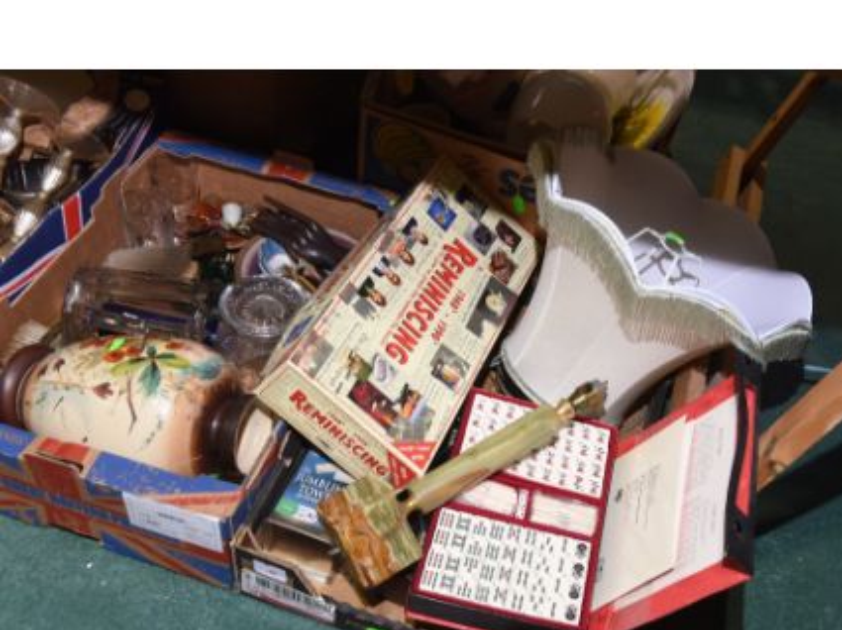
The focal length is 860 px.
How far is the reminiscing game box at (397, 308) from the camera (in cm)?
84.9
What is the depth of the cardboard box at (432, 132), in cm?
100.2
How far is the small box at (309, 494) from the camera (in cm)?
83.7
